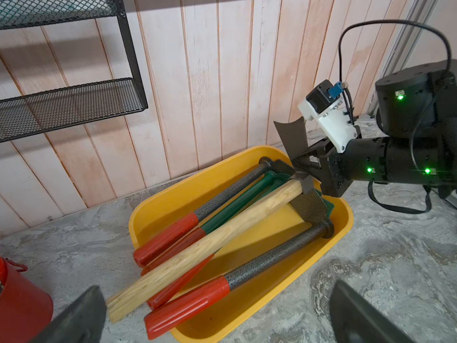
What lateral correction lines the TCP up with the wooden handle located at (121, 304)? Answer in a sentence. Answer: The left-right offset of the wooden handle located at (121, 304) with respect to the end effector is 11.0 centimeters to the left.
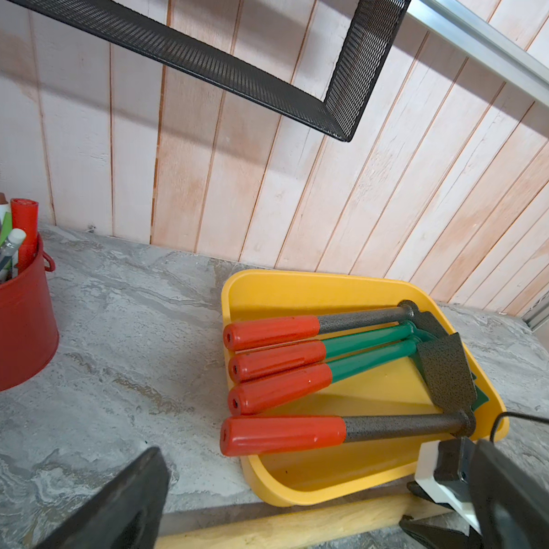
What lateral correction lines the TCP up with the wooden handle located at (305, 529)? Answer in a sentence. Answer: The left-right offset of the wooden handle located at (305, 529) with respect to the end effector is 1.0 centimeters to the left.
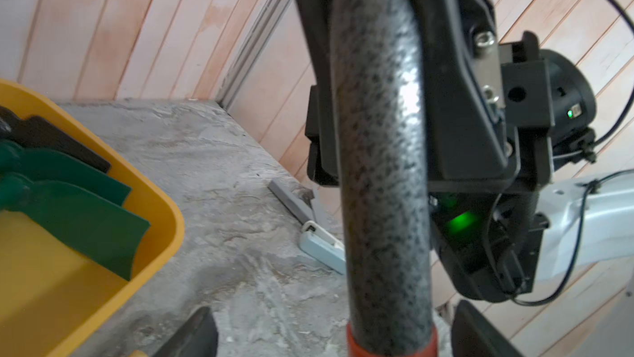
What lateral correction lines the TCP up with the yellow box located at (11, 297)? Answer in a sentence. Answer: The left-right offset of the yellow box located at (11, 297) with respect to the end effector is 24.6 centimeters to the left.
